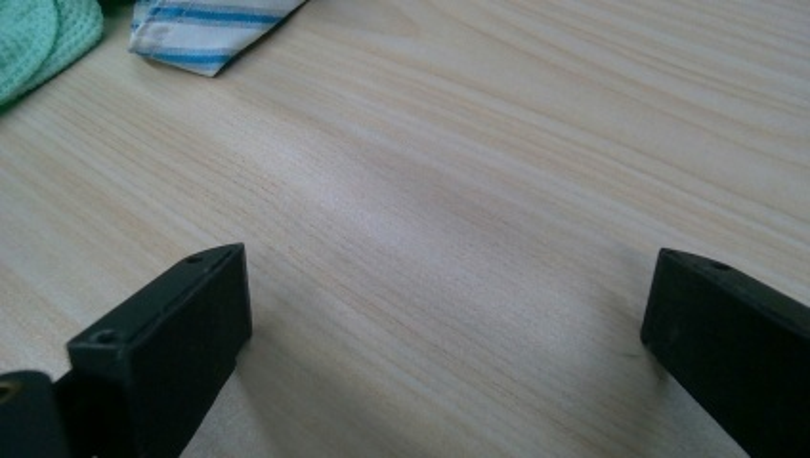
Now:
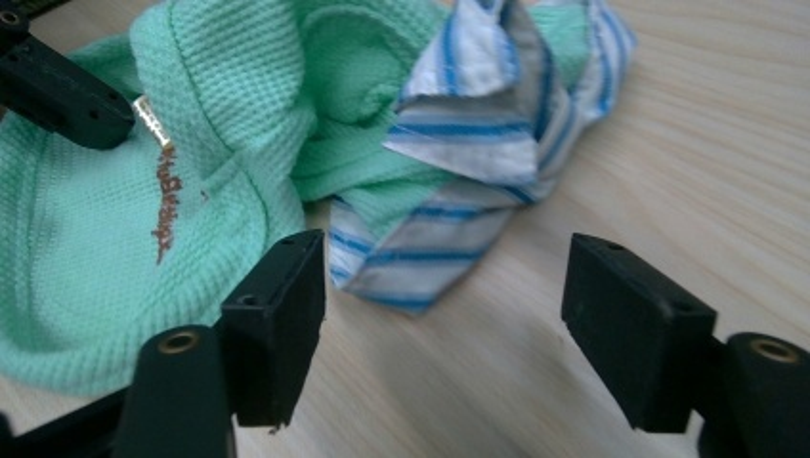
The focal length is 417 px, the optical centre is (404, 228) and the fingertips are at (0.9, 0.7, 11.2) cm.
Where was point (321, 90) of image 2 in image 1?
out of view
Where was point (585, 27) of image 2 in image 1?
out of view
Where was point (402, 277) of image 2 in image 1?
[193, 34]
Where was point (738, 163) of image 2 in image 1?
out of view
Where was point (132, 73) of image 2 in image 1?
out of view
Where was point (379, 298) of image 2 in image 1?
[172, 56]
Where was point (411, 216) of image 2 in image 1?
out of view
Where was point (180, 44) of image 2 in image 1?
out of view
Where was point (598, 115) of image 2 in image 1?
out of view
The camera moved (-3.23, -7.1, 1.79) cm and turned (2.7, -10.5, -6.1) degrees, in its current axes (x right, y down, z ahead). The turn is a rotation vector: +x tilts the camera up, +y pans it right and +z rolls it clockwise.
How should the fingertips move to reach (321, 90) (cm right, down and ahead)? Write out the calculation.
Match in image 1: out of view, so can't triangulate
Depth by eye ~ 14.7 cm
Right of the camera = (x - centre x) * depth / focal length = (321 - 404) * 14.7 / 417 = -2.9 cm
Down from the camera = (y - centre y) * depth / focal length = (90 - 228) * 14.7 / 417 = -4.9 cm
Offset = (right, down, depth) - fingertips = (-2.9, -4.9, 14.7) - (0.9, 0.7, 11.2) = (-3.8, -5.6, 3.5) cm
If I closed now, would that point be between the fingertips? no
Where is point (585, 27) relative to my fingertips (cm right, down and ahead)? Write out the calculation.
Match in image 1: out of view, so can't triangulate
Depth by eye ~ 14.7 cm
Right of the camera ~ 6.5 cm
Down from the camera ~ -7.2 cm
Offset = (right, down, depth) - fingertips = (6.5, -7.2, 14.7) - (0.9, 0.7, 11.2) = (5.6, -7.9, 3.5) cm
If I closed now, would that point be between the fingertips? no
